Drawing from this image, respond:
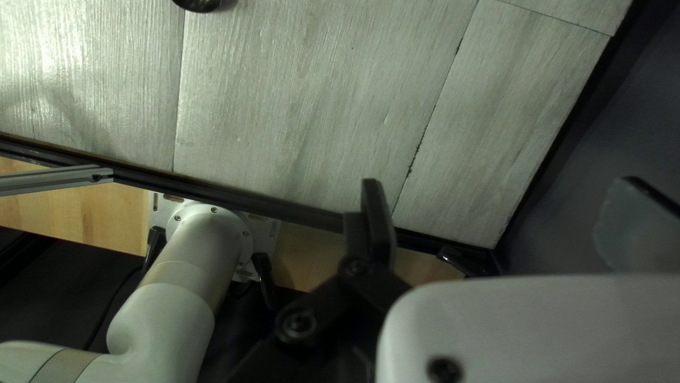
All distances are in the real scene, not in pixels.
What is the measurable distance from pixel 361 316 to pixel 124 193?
1.713ft

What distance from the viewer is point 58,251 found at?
89.4 cm

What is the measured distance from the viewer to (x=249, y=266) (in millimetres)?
583

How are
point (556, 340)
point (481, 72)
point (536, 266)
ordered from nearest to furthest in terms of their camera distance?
point (556, 340) < point (481, 72) < point (536, 266)

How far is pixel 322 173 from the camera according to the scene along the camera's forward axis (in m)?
0.511

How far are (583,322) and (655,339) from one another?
1.2 centimetres

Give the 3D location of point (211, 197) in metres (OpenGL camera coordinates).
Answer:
(-0.170, -0.012, -0.527)

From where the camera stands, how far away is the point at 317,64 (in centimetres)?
44.6

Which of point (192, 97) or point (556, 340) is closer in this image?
point (556, 340)

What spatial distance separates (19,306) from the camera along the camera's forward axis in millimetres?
779

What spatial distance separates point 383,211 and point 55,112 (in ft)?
1.712

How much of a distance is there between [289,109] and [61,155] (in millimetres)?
307

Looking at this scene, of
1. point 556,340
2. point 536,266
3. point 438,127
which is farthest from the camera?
point 536,266

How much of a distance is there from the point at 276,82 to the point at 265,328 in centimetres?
39.3

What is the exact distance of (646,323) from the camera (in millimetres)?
74

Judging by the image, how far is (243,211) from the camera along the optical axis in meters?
0.545

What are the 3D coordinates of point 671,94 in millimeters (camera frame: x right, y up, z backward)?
(382, 107, -433)

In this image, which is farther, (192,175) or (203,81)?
(192,175)

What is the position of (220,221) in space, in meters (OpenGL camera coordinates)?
(-0.152, -0.044, -0.508)

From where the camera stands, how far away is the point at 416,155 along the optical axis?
1.628ft

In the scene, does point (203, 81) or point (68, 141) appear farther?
point (68, 141)

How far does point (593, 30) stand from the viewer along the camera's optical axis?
0.421m

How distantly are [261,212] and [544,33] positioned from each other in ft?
1.324
